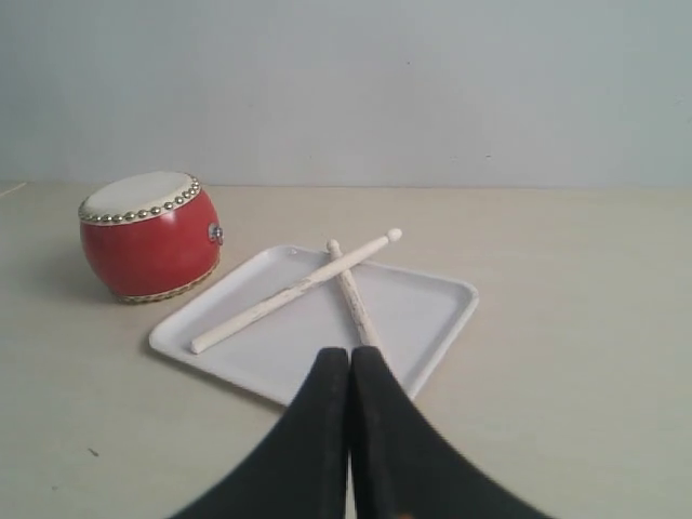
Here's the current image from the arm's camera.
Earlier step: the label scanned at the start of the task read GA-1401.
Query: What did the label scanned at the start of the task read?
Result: The scanned label read GA-1401.
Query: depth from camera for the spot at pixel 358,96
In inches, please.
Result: 27.5
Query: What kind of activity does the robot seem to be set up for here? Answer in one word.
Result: Drumming
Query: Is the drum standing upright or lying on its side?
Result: Standing upright
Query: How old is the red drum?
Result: Can't tell from the photo.
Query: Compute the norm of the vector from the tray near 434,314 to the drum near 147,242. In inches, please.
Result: 11.4
